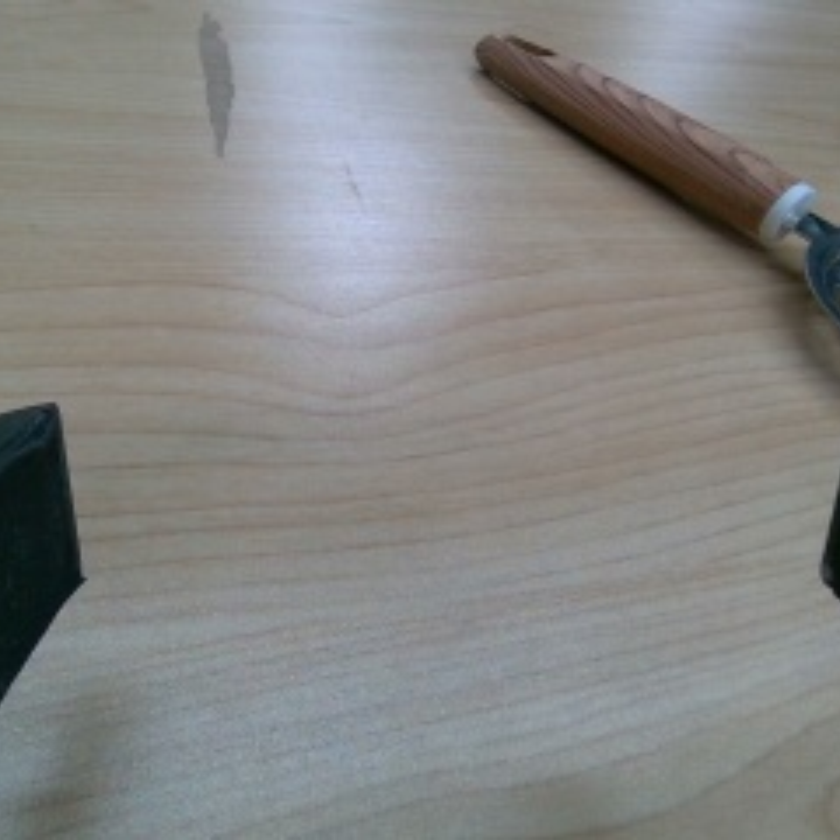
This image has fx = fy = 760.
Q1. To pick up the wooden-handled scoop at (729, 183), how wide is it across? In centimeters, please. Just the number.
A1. 1.9

